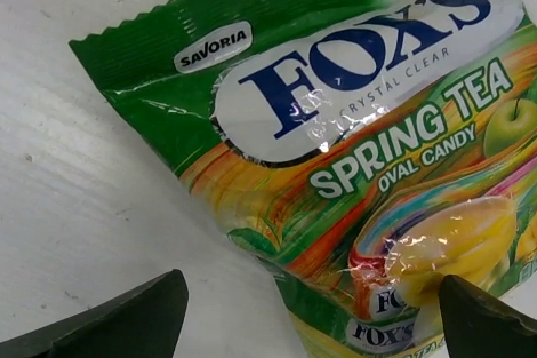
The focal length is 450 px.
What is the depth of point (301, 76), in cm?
11.9
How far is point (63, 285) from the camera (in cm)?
16.3
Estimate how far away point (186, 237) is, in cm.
16.8
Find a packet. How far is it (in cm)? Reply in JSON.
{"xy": [357, 106], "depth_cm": 12.2}
